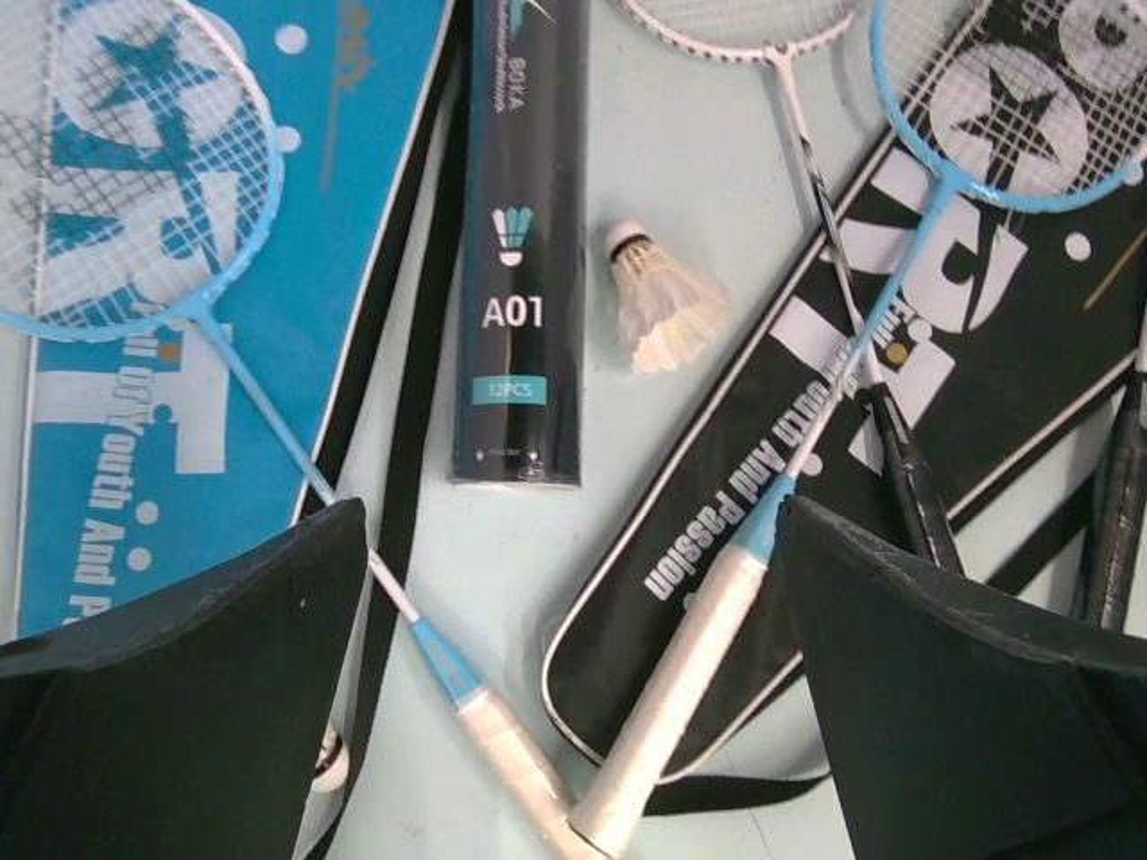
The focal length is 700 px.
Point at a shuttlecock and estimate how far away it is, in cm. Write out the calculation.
Location: (674, 309)
Edges: (620, 301), (719, 284)
Size in the image = sqrt((719 - 620)^2 + (301 - 284)^2) = 100 px
Physical size ≈ 5.2 cm
Depth = focal length * physical size / size in the image = 700 * 5.2 / 100 = 36.4 cm
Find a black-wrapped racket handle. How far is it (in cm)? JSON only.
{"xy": [1121, 473], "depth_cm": 39.0}
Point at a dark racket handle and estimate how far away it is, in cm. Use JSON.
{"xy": [905, 466], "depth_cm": 37.8}
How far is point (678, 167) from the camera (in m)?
0.419
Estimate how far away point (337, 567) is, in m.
0.131
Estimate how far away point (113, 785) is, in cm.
6.9
